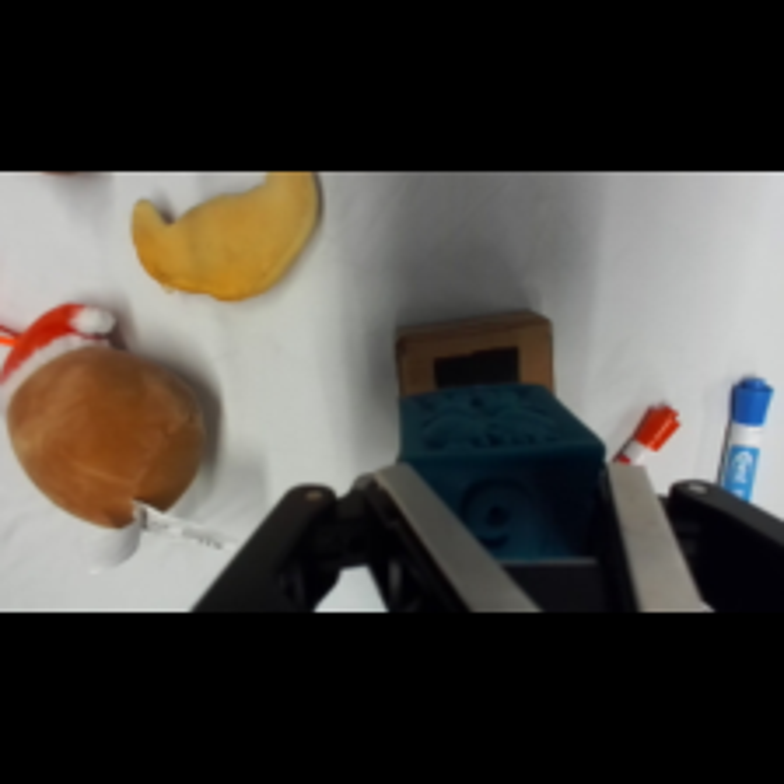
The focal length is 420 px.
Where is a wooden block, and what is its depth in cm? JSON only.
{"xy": [495, 348], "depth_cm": 22.9}
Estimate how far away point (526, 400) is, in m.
0.143
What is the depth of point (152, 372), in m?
0.237
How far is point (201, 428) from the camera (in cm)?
25.8
